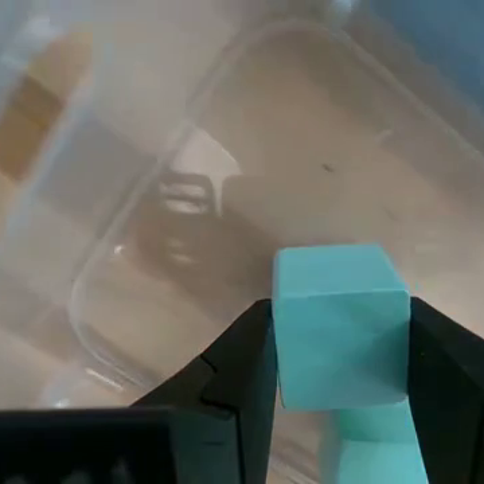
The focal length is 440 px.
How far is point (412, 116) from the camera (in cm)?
12.0
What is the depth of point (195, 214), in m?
0.133
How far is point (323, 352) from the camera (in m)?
0.096
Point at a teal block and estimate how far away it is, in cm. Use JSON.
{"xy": [342, 293], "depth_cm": 9.3}
